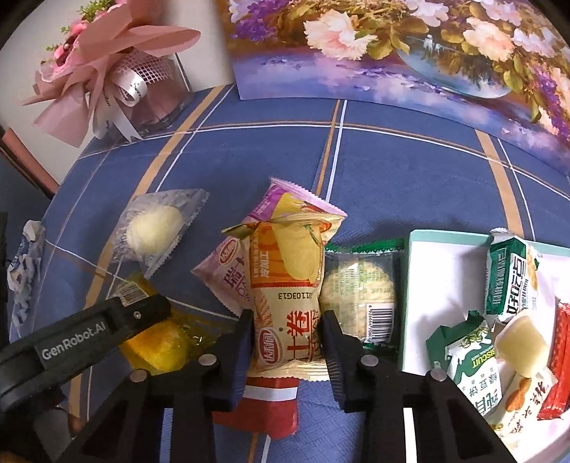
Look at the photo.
Question: What's the length of the vector from pixel x=387, y=296 to pixel x=248, y=159?
(A) 10.9 cm
(B) 19.5 cm
Answer: B

Question: Checking: how far is pixel x=248, y=159 from my camera right now?
(A) 86.7 cm
(B) 162.6 cm
(C) 24.6 cm
(D) 46.2 cm
Answer: C

Question: Quick one: depth of pixel x=288, y=420?
(A) 20.0 cm
(B) 11.1 cm
(C) 6.1 cm
(D) 36.2 cm
Answer: B

Question: How far away from the viewer does pixel x=441, y=415 sit?
(A) 2.4 cm
(B) 4.0 cm
(C) 1.4 cm
Answer: B

